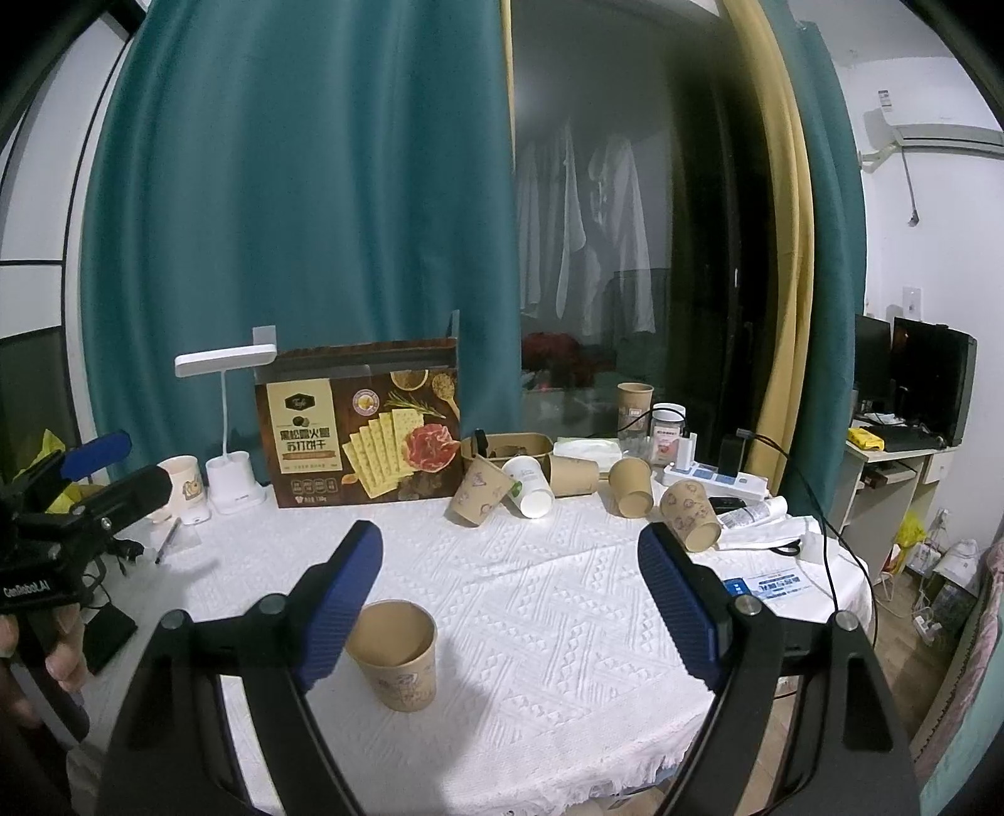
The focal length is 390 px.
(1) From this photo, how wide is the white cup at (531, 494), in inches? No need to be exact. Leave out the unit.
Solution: 2
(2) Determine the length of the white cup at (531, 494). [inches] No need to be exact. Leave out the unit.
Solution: 4
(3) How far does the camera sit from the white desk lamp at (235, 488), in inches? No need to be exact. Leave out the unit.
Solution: 22
